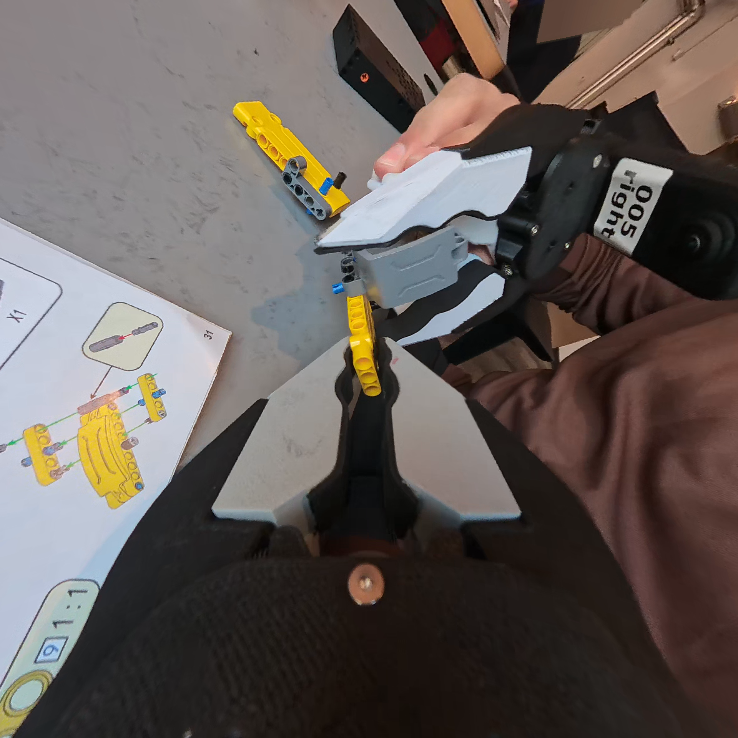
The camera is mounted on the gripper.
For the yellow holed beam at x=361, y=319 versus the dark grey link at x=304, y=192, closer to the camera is the yellow holed beam.
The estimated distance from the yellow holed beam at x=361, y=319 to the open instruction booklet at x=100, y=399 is 9.0 cm.
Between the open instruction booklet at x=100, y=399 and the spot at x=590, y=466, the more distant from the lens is the spot at x=590, y=466.
